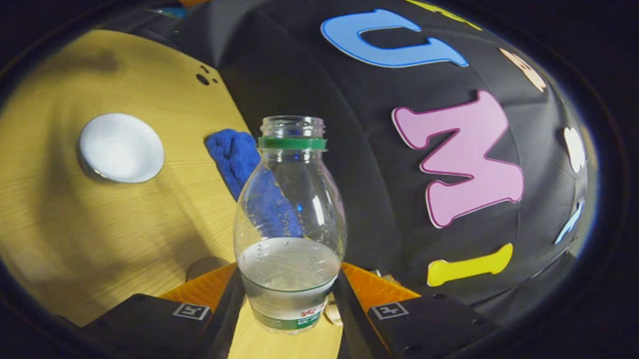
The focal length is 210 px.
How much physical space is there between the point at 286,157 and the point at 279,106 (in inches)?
17.60

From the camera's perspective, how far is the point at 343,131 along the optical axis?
50.6 cm

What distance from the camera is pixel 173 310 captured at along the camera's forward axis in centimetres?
5.1

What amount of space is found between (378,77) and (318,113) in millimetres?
190

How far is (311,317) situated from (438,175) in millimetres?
522

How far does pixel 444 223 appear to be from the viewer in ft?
1.748

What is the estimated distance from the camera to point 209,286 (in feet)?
0.285

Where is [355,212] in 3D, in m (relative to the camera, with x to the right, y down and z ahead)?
(0.107, 0.106, 0.584)

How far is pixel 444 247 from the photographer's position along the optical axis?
1.823ft

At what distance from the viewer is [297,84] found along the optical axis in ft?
1.431

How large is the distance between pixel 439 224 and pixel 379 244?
0.681ft

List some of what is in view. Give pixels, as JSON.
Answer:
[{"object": "green neck ring", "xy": [292, 144]}, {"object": "small white teacup", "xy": [121, 148]}]

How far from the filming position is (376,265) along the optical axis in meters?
0.638

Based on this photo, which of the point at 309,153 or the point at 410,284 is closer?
the point at 309,153

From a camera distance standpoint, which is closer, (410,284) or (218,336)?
(218,336)

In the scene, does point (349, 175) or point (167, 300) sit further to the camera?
point (349, 175)

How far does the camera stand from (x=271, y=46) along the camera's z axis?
0.347 meters

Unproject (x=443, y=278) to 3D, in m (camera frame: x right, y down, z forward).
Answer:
(0.498, 0.411, 0.590)
